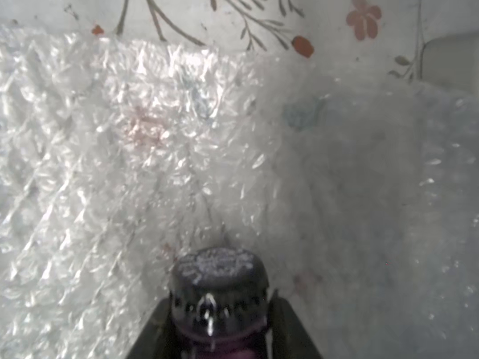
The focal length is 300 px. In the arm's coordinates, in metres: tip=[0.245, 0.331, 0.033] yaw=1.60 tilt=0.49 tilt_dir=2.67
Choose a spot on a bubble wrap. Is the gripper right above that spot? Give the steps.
Bubble wrap: at (29, 162)
Spot straight below the gripper: (231, 317)
Error right in the image ≈ -0.063 m
Error up in the image ≈ 0.046 m
Image right, in the arm's axes = (cos(yaw), sin(yaw)) = (cos(1.60), sin(1.60)) = (-0.029, 1.000)
Image up, in the arm's axes = (-sin(yaw), cos(yaw)) = (-1.000, -0.029)
Move = error right · image right + error up · image up = -0.063 · (-0.029, 1.000) + 0.046 · (-1.000, -0.029) = (-0.044, -0.064) m
Target = tip + move = (0.245, 0.331) + (-0.044, -0.064) = (0.201, 0.267) m
Distance to move = √((-0.044)² + (-0.064)²) = 0.078 m
Lined up (within 0.02 m)? 0.078 ≥ 0.02, so no
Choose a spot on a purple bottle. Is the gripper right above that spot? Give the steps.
Purple bottle: at (219, 281)
Spot straight below the gripper: (231, 317)
Error right in the image ≈ -0.007 m
Error up in the image ≈ 0.019 m
Image right, in the arm's axes = (cos(yaw), sin(yaw)) = (cos(1.60), sin(1.60)) = (-0.029, 1.000)
Image up, in the arm's axes = (-sin(yaw), cos(yaw)) = (-1.000, -0.029)
Move = error right · image right + error up · image up = -0.007 · (-0.029, 1.000) + 0.019 · (-1.000, -0.029) = (-0.019, -0.008) m
Target = tip + move = (0.245, 0.331) + (-0.019, -0.008) = (0.226, 0.323) m
Distance to move = √((-0.019)² + (-0.008)²) = 0.021 m
Lined up (within 0.02 m)? 0.021 ≥ 0.02, so no
